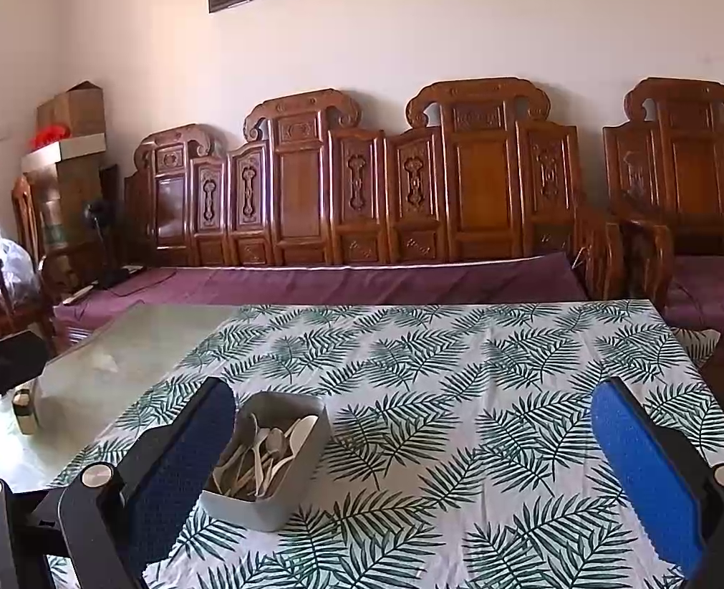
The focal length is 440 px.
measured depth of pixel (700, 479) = 6 centimetres
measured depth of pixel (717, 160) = 115 centimetres
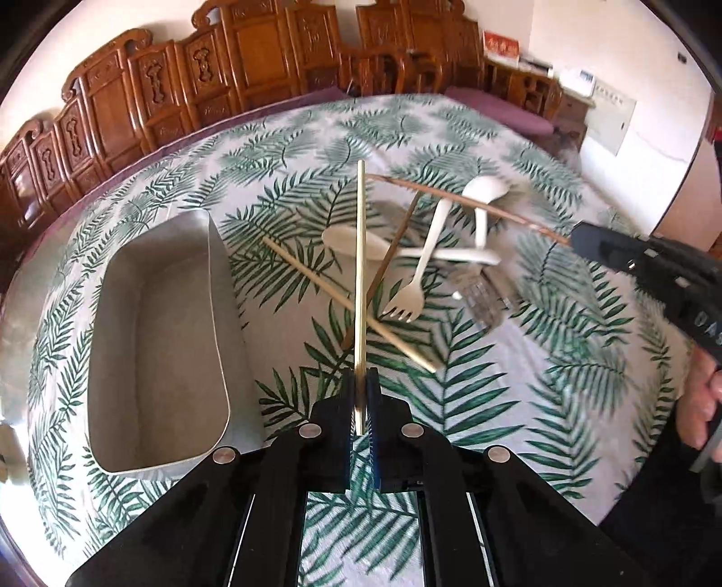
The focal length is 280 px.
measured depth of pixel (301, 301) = 21 centimetres
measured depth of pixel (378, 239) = 24 centimetres
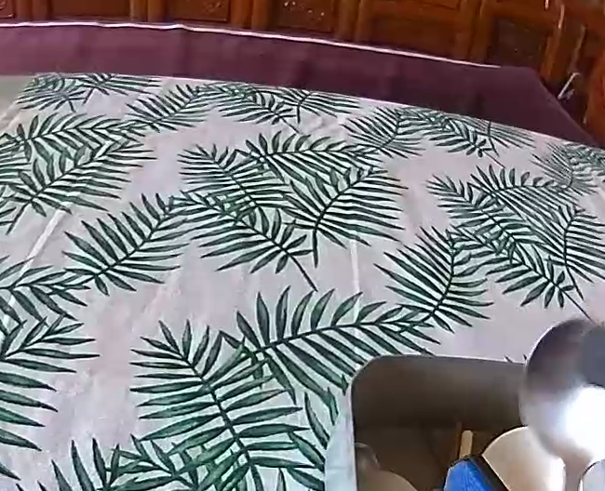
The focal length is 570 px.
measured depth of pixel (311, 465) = 25 centimetres
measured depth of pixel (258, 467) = 25 centimetres
